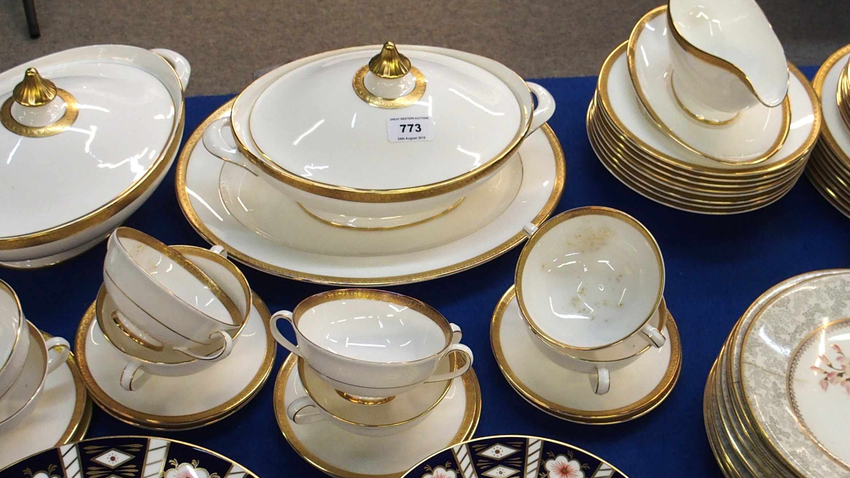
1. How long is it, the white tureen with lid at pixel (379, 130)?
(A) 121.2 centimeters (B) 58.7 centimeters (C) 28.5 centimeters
C
